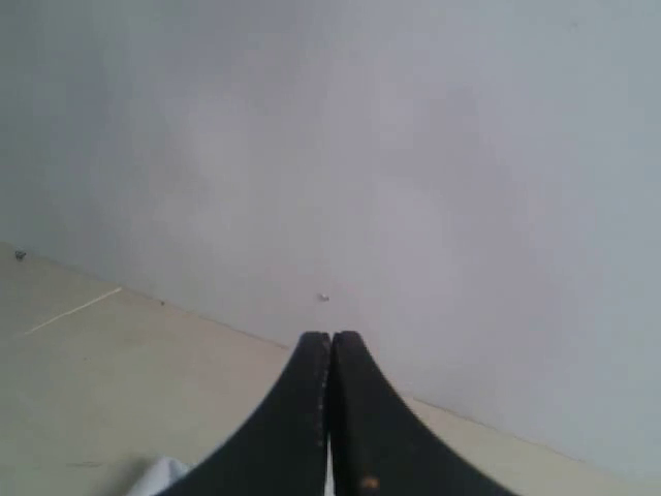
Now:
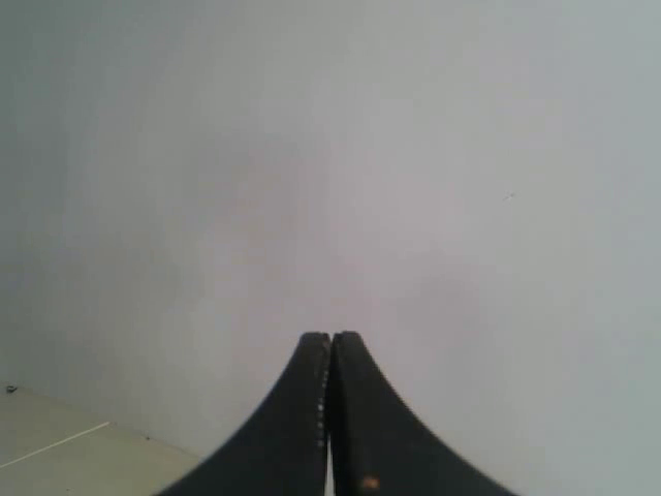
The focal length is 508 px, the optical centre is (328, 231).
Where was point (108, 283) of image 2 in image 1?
[95, 147]
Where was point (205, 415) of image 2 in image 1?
[218, 285]
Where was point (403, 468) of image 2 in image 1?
on the gripper
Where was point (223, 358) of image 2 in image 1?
[231, 228]
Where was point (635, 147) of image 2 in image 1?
out of view
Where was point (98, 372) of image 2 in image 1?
[103, 241]
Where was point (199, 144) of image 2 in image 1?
out of view
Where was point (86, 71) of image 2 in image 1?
out of view
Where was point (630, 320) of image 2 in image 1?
out of view
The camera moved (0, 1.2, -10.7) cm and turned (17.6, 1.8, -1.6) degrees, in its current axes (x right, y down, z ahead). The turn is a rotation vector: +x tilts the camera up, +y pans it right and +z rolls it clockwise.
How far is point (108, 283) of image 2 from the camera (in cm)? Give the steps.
Same point in image 1: (95, 147)
Lens distortion: small
Corrected for the turn = (95, 147) rotated by (-17.6, -1.8, 1.6) degrees = (77, 297)
Parallax in x = 77 - 108 = -31 px
Pixels from centre = 77 - 328 = -251 px
Depth = (focal length * move right - pixels from centre * move ahead) / parallax = (508 * 0 - (-251) * (-10.7)) / (-31) = (0 - 2685.7) / (-31) = -2685.7 / (-31) = 86.6 cm
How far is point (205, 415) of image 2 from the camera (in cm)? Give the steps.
Same point in image 1: (218, 285)
Lens distortion: small
Corrected for the turn = (218, 285) rotated by (-17.6, -1.8, 1.6) degrees = (187, 451)
Parallax in y = 451 - 415 = 36 px
Pixels from centre = 451 - 231 = 220 px
Depth = (focal length * move down - pixels from centre * move ahead) / parallax = (508 * 1.2 - 220 * (-10.7)) / 36 = (609.6 - (-2354)) / 36 = 2963.6 / 36 = 82.3 cm
